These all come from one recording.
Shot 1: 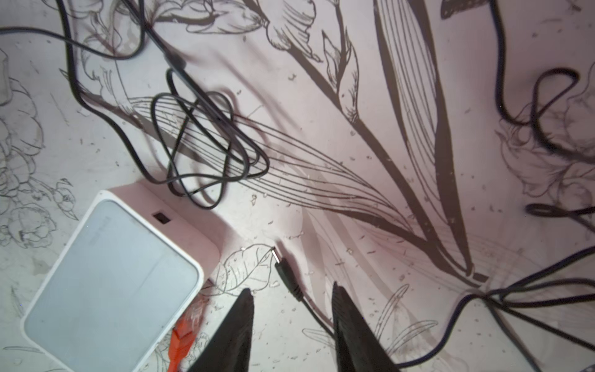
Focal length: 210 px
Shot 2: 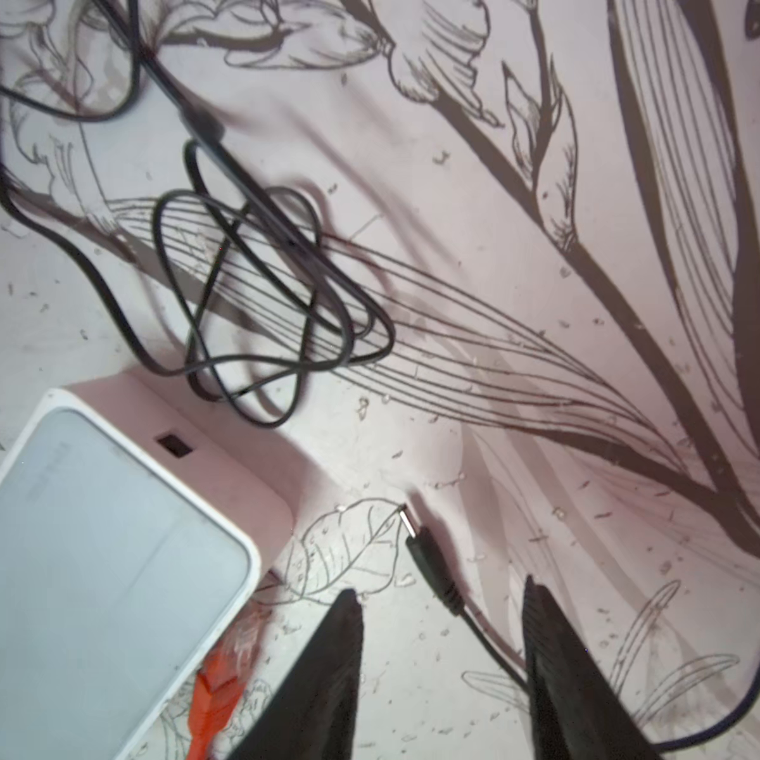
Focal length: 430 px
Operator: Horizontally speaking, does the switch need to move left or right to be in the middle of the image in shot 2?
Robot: right
